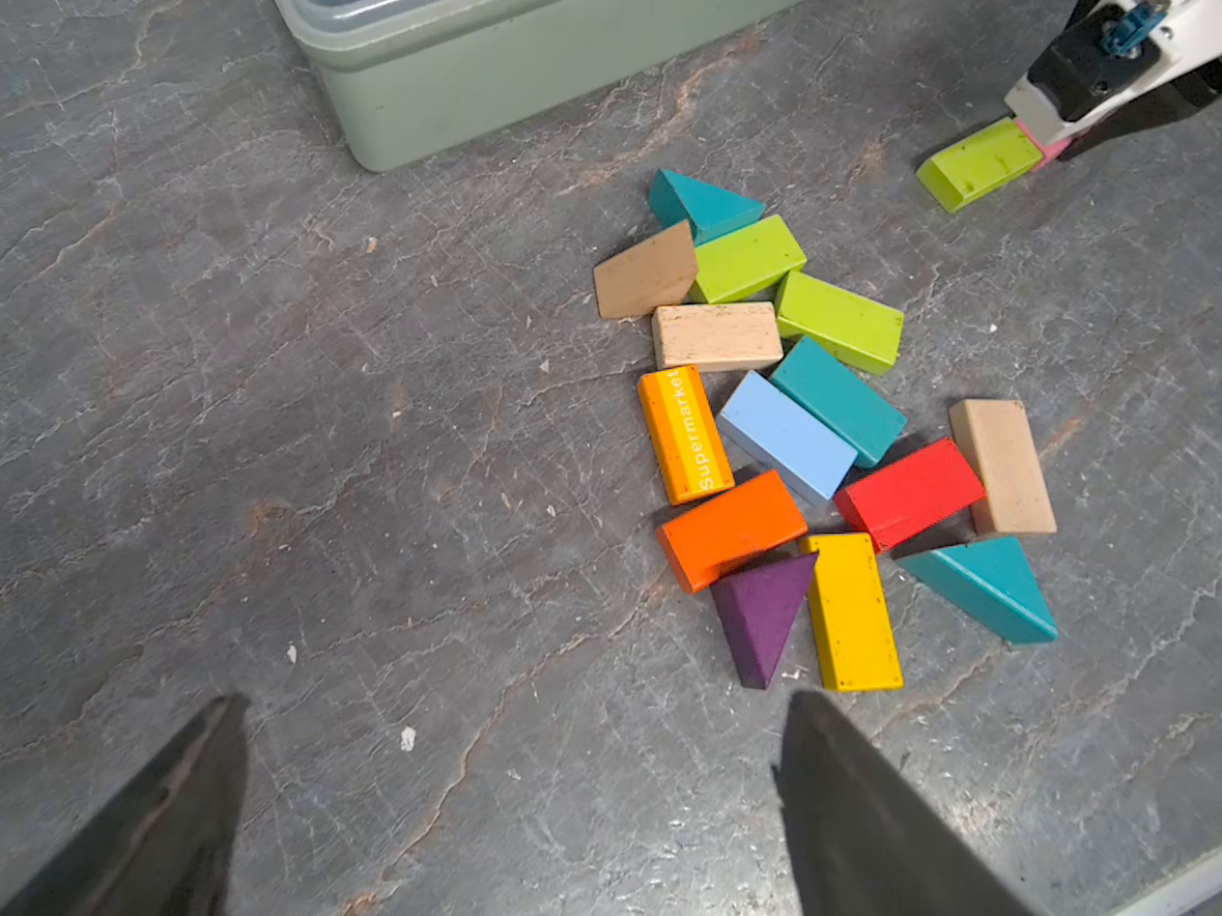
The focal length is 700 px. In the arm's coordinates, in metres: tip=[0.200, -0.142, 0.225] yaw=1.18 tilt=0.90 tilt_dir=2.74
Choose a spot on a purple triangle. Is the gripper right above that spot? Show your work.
Purple triangle: at (763, 596)
Spot straight below the gripper: (500, 712)
Offset right in the picture ≈ 0.107 m
Offset up in the picture ≈ 0.041 m
Picture right, in the arm's axes = (cos(yaw), sin(yaw)) = (cos(1.18), sin(1.18)) = (0.381, 0.925)
Picture up, in the arm's axes = (-sin(yaw), cos(yaw)) = (-0.925, 0.381)
Move = offset right × picture right + offset up × picture up = 0.107 × (0.381, 0.925) + 0.041 × (-0.925, 0.381) = (0.003, 0.115) m
New position = tip + move = (0.200, -0.142) + (0.003, 0.115) = (0.203, -0.027) m
Length of the move = √(0.003² + 0.115²) = 0.115 m
Lined up (within 0.02 m)? 0.115 ≥ 0.02, so no
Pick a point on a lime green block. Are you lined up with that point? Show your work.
Lime green block: at (859, 328)
Spot straight below the gripper: (500, 712)
Offset right in the picture ≈ 0.179 m
Offset up in the picture ≈ 0.162 m
Picture right, in the arm's axes = (cos(yaw), sin(yaw)) = (cos(1.18), sin(1.18)) = (0.381, 0.925)
Picture up, in the arm's axes = (-sin(yaw), cos(yaw)) = (-0.925, 0.381)
Move = offset right × picture right + offset up × picture up = 0.179 × (0.381, 0.925) + 0.162 × (-0.925, 0.381) = (-0.082, 0.227) m
New position = tip + move = (0.200, -0.142) + (-0.082, 0.227) = (0.118, 0.085) m
Length of the move = √((-0.082)² + 0.227²) = 0.241 m
Lined up (within 0.02 m)? 0.241 ≥ 0.02, so no
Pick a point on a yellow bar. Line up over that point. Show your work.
Yellow bar: at (673, 389)
Spot straight below the gripper: (500, 712)
Offset right in the picture ≈ 0.081 m
Offset up in the picture ≈ 0.131 m
Picture right, in the arm's axes = (cos(yaw), sin(yaw)) = (cos(1.18), sin(1.18)) = (0.381, 0.925)
Picture up, in the arm's axes = (-sin(yaw), cos(yaw)) = (-0.925, 0.381)
Move = offset right × picture right + offset up × picture up = 0.081 × (0.381, 0.925) + 0.131 × (-0.925, 0.381) = (-0.090, 0.125) m
New position = tip + move = (0.200, -0.142) + (-0.090, 0.125) = (0.110, -0.017) m
Length of the move = √((-0.090)² + 0.125²) = 0.154 m
Already lined up (within 0.02 m)? 0.154 ≥ 0.02, so no
